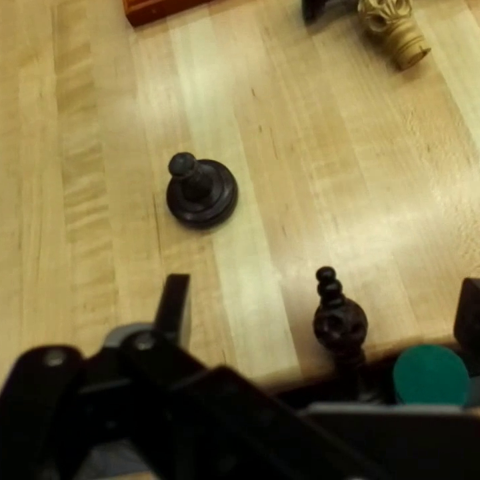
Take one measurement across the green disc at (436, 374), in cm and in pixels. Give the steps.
Actual size ≈ 2.9 cm
Edges: (392, 373), (468, 375)
Apparent size = √((468 − 392)² + (375 − 373)²) = 76 px
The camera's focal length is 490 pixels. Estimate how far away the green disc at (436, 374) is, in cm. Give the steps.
Distance = focal length × actual size ÷ apparent size = 490 × 2.9 ÷ 76 = 18.7 cm
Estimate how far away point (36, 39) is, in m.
0.327
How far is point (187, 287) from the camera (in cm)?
14.4
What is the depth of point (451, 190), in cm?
22.3
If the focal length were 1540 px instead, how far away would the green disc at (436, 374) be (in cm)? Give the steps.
Distance = focal length × actual size ÷ apparent size = 1540 × 2.9 ÷ 76 = 58.8 cm
